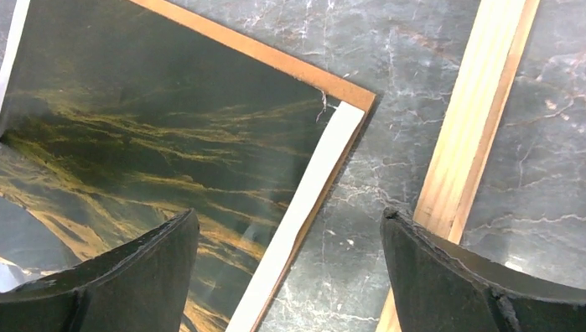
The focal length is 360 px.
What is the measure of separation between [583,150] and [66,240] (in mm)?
312

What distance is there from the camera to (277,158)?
19.2 centimetres

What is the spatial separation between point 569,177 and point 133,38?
0.829 ft

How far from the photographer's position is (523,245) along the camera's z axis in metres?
0.145

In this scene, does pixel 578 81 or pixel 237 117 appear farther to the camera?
pixel 237 117

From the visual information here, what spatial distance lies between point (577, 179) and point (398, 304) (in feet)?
0.282

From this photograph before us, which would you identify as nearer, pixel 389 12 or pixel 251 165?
pixel 389 12

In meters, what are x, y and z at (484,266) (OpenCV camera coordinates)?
(0.047, 0.024, 0.087)

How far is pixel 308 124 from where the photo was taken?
0.610 feet

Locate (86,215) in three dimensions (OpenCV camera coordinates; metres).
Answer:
(-0.147, 0.036, 0.255)

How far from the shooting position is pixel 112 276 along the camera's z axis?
8.0 centimetres

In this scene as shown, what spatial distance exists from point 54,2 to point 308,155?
24.6cm

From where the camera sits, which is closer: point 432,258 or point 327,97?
point 432,258

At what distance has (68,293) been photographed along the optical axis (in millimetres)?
66

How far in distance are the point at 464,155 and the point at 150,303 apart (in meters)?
0.120

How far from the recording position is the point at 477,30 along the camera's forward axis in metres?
0.144

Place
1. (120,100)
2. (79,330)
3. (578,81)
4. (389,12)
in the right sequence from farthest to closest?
(120,100)
(389,12)
(578,81)
(79,330)

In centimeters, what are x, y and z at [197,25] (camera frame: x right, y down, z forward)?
(-5.8, -8.4, 22.0)

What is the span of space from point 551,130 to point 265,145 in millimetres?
128

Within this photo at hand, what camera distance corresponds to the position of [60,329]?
6.0 cm

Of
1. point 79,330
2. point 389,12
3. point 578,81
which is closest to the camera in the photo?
point 79,330

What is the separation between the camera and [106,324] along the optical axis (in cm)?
7.4

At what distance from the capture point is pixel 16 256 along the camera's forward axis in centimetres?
29.1
